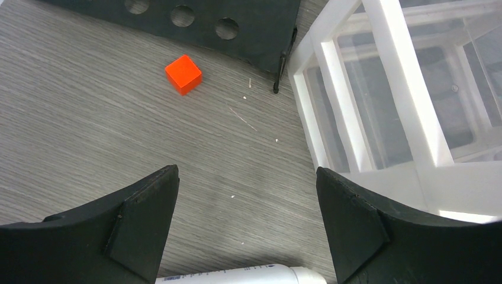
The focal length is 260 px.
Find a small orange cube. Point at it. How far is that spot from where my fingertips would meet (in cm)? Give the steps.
Where the fingertips would meet: pixel (246, 174), depth ~ 14.9 cm
Small orange cube: pixel (183, 73), depth ~ 23.5 cm
Forward = object depth - fingertip depth = 23.5 - 14.9 = 8.6 cm
Right of the fingertips ~ -5.9 cm
Down from the fingertips ~ -8.2 cm
Total distance = sqrt(forward**2 + right**2 + down**2) = sqrt(8.6**2 + (-5.9)**2 + (-8.2)**2) = 13.3 cm
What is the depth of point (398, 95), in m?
0.139
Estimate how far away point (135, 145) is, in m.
0.238
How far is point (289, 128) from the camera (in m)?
0.270
